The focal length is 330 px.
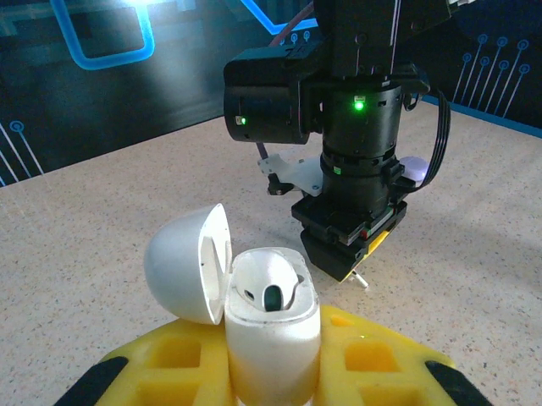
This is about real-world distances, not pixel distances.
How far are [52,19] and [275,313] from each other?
0.59m

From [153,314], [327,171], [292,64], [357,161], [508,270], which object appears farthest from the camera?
[508,270]

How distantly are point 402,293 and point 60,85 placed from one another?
571 mm

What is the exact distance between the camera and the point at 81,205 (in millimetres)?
477

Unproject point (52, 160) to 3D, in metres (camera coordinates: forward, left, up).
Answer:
(0.555, 0.370, 0.072)

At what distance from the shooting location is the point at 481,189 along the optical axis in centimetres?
47.2

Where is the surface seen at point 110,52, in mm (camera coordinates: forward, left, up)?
(533, 262, 246)

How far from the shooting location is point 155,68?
1.925 feet

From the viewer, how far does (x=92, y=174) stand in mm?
543

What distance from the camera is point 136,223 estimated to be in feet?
1.45

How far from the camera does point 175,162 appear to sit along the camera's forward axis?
56.3cm

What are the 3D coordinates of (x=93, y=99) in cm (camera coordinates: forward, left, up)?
(55.0, 29.9, 17.4)

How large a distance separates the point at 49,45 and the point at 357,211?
511 mm

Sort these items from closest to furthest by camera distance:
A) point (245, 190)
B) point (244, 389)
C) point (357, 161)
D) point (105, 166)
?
point (244, 389) < point (357, 161) < point (245, 190) < point (105, 166)

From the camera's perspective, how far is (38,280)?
370 millimetres

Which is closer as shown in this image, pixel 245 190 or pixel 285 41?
pixel 245 190

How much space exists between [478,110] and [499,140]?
0.528 feet

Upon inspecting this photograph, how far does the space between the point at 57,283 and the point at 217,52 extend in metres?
0.49

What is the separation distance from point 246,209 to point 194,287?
1.298 feet

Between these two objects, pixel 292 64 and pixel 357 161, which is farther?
pixel 357 161

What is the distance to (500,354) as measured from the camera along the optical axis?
0.934 ft

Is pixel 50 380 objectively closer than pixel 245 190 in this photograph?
Yes

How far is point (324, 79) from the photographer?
0.23m
